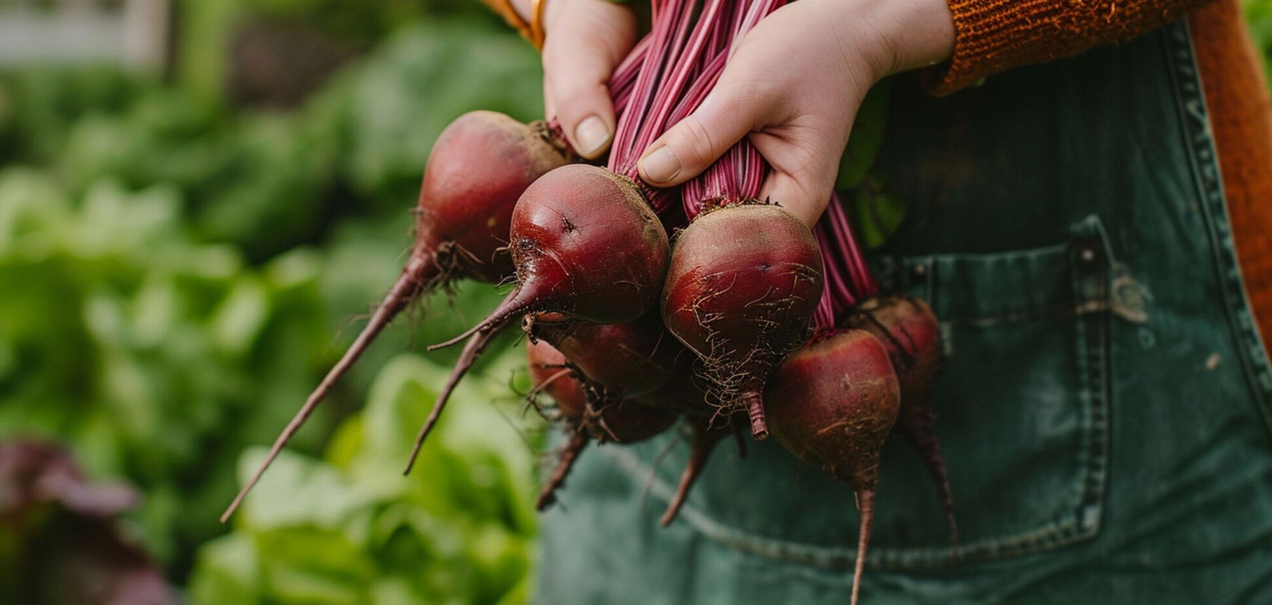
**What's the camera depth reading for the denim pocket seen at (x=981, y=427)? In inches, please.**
23.2

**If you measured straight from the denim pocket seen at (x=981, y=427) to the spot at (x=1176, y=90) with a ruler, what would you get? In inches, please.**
6.0

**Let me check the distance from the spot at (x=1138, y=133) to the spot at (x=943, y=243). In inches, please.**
3.4

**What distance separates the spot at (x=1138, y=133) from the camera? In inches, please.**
22.3

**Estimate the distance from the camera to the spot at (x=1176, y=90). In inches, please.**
22.1

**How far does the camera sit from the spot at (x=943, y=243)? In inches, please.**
22.8

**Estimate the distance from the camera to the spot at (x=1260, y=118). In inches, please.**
22.8

